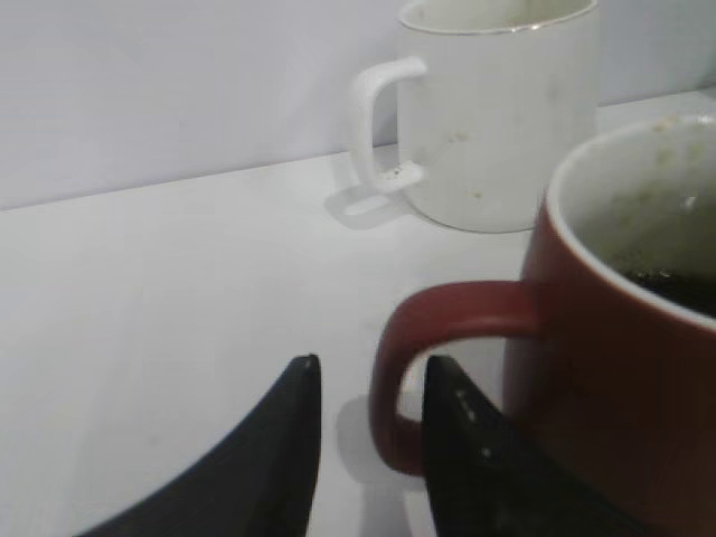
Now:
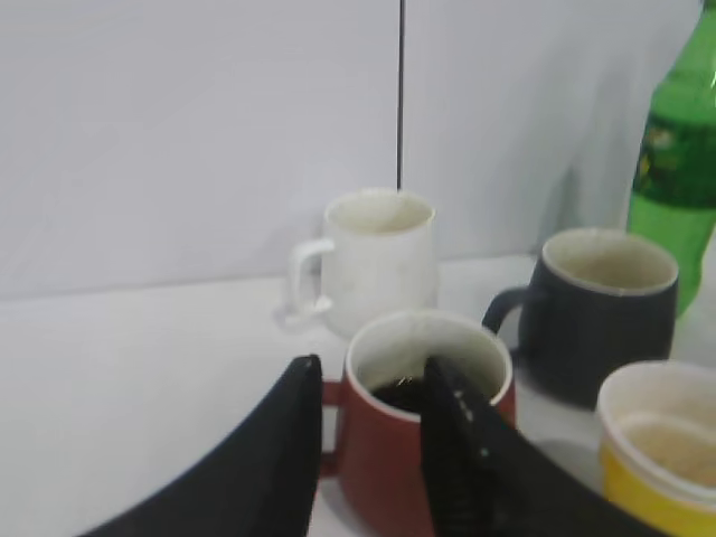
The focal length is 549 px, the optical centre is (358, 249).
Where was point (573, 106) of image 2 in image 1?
out of view
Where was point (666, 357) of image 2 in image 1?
out of view
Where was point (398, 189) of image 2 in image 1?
out of view
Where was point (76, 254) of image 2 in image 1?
[23, 145]
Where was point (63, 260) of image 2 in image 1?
[6, 156]
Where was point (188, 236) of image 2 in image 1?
[183, 103]
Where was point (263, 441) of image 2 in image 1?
on the gripper
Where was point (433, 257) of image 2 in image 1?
[594, 75]
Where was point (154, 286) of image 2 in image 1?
[147, 187]
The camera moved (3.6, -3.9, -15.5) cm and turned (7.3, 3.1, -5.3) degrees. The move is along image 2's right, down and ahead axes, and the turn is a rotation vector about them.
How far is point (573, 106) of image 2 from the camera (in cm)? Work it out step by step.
Same point in image 1: out of view, so can't triangulate
Estimated depth ≈ 46.0 cm
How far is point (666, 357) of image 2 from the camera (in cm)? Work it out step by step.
Same point in image 1: out of view, so can't triangulate
Estimated depth ≈ 33.3 cm
